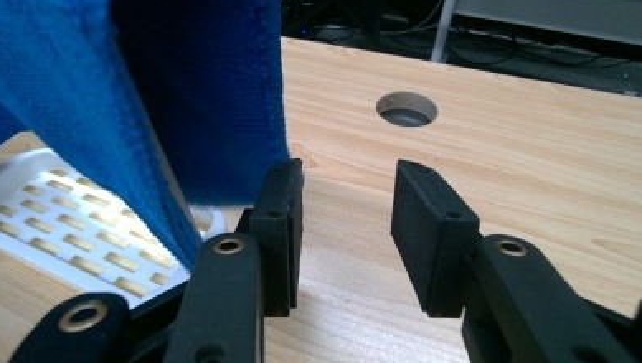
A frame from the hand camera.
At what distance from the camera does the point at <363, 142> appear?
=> roughly 266 mm
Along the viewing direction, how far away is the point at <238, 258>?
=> roughly 67 mm
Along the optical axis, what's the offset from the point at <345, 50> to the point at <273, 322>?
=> roughly -191 mm
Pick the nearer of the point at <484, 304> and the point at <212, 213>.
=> the point at <484, 304>
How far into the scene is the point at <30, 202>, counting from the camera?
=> roughly 216 mm
